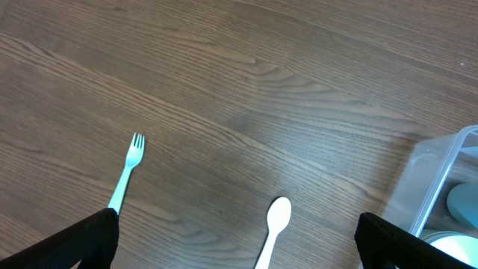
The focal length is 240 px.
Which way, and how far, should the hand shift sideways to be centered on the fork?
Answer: 16.6 centimeters left
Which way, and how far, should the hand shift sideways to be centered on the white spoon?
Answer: 6.0 centimeters right
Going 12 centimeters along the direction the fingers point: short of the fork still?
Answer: yes
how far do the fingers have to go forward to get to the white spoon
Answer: 20.5 centimeters
